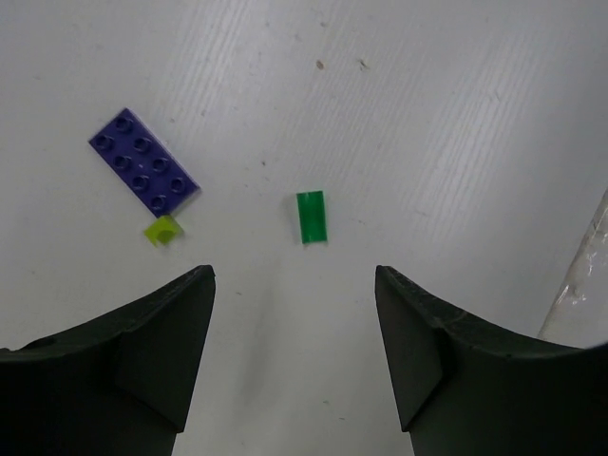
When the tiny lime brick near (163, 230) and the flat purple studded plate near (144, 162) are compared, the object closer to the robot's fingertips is the tiny lime brick.
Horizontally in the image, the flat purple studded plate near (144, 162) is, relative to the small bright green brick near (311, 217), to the left.
